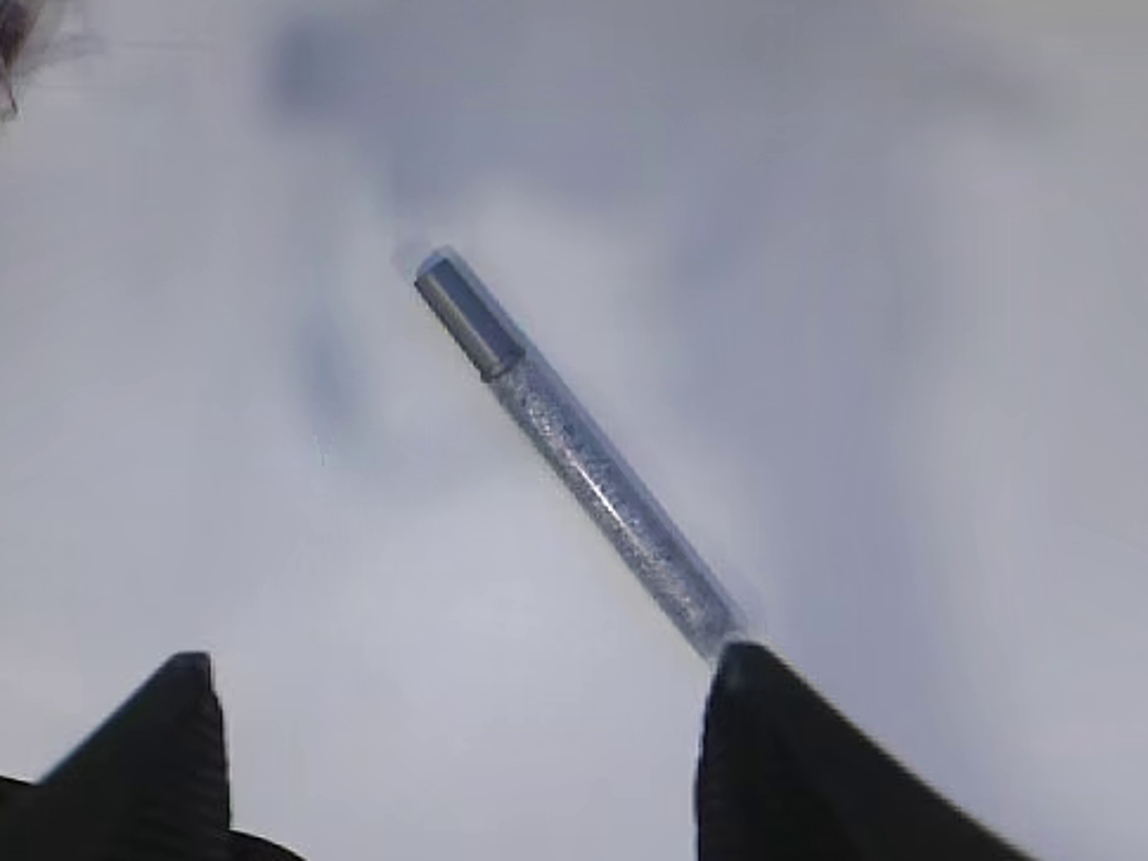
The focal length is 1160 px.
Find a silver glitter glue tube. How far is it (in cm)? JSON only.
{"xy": [533, 393], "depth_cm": 29.9}
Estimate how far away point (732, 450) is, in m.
0.309
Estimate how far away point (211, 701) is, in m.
0.110
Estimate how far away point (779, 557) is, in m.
0.313
